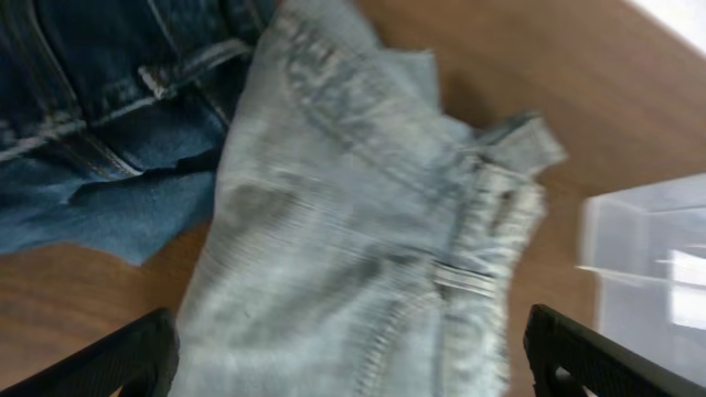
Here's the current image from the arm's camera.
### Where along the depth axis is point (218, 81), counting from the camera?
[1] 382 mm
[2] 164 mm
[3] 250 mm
2

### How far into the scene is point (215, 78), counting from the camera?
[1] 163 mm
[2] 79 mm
1

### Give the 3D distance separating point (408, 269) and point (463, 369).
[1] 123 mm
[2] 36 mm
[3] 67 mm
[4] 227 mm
3

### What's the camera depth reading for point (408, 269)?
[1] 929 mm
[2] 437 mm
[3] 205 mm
3

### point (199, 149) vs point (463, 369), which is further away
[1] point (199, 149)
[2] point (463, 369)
2

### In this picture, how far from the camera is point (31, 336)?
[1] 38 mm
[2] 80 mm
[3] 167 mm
3

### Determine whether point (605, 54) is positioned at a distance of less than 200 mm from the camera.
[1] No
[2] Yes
1

